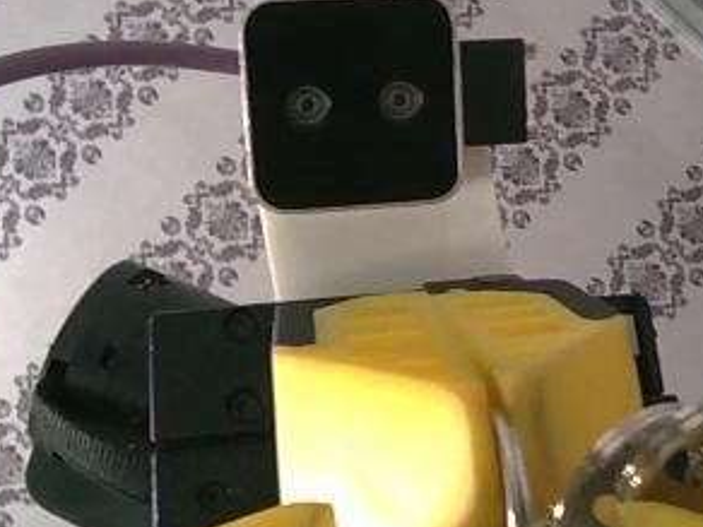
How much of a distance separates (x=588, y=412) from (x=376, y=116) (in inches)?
3.52

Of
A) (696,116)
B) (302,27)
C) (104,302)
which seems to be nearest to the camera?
(302,27)

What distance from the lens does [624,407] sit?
123mm

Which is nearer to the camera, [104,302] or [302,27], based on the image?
[302,27]

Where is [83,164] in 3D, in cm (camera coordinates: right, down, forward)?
(-19.7, -7.4, 72.6)

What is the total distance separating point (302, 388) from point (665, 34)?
2.193 ft

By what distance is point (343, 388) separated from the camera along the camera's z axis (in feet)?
0.39

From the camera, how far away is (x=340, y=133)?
18.7 cm

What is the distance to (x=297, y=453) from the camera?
0.404ft

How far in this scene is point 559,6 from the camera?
2.339ft

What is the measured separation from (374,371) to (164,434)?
7.5 centimetres

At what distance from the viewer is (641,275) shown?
0.72 m

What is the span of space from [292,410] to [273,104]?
0.08 meters

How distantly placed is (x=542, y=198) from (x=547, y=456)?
24.85 inches

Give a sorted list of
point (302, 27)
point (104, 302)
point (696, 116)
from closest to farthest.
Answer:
point (302, 27) → point (104, 302) → point (696, 116)

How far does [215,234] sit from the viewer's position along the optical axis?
727mm

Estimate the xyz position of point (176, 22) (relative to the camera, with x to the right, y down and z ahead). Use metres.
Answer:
(-0.130, -0.181, 0.720)

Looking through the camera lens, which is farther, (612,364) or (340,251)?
(340,251)

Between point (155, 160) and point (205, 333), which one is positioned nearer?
point (205, 333)

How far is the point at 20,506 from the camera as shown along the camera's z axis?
73.9 cm

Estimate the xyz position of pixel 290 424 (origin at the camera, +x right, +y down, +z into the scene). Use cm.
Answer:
(-0.7, 2.0, 12.5)

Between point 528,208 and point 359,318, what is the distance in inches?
23.32

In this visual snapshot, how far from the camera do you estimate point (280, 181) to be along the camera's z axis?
187mm
